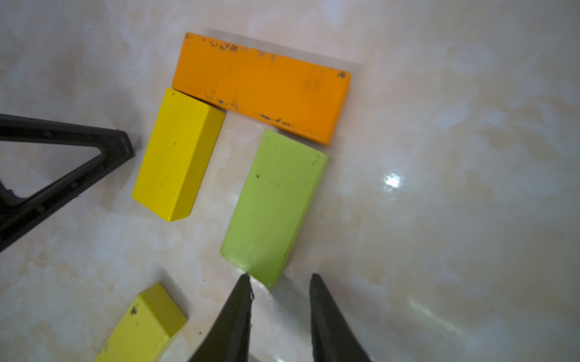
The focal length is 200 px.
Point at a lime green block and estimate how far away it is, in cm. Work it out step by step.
Pixel: (287, 170)
Edge pixels: (244, 271), (298, 141)
Size in the image = √((298 - 244)² + (271 - 141)²) = 141 px
Real size ≈ 5.9 cm
Distance = focal length · real size / size in the image = 200 · 5.9 / 141 = 8.4 cm
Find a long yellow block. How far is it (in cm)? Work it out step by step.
Pixel: (184, 136)
Edge pixels: (156, 213), (196, 99)
Size in the image = √((196 - 156)² + (213 - 99)²) = 121 px
Real size ≈ 5.9 cm
Distance = focal length · real size / size in the image = 200 · 5.9 / 121 = 9.8 cm
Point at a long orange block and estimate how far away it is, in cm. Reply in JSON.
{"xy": [288, 92], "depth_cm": 8.9}
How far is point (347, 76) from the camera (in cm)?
8.2
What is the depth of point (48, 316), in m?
0.153
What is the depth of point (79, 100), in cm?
14.9
